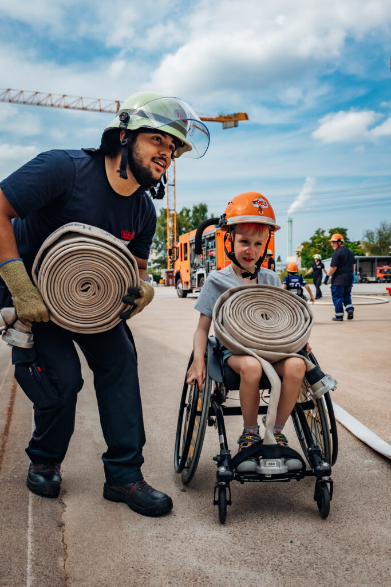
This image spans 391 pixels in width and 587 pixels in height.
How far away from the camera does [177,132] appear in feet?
9.36

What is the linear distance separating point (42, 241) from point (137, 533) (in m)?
1.56

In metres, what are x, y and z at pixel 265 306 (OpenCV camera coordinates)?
(0.38, 0.07, 2.93)

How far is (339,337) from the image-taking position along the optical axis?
29.9ft

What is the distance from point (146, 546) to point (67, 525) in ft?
1.45

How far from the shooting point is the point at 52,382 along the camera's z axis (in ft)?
9.25

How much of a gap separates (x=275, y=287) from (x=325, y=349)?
199 inches

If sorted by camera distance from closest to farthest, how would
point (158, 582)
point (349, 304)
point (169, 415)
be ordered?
point (158, 582)
point (169, 415)
point (349, 304)

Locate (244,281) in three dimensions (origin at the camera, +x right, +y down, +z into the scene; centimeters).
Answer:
(30, -8, 329)

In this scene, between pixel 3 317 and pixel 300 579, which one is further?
pixel 3 317

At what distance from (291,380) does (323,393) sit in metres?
0.19

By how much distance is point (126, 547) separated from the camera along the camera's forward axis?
232 centimetres

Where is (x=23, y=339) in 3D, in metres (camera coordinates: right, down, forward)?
(-0.88, 0.23, 2.72)

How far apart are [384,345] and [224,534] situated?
6304mm

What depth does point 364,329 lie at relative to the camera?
10.3 m

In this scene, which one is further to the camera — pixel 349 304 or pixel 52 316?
pixel 349 304

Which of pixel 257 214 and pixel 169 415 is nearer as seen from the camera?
pixel 257 214

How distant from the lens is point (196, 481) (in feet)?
10.3

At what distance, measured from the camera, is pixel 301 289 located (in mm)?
11102

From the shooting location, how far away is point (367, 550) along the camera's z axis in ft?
7.42

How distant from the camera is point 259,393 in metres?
2.70

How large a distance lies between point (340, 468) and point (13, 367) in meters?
4.70

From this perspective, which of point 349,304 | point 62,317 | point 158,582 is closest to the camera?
point 158,582
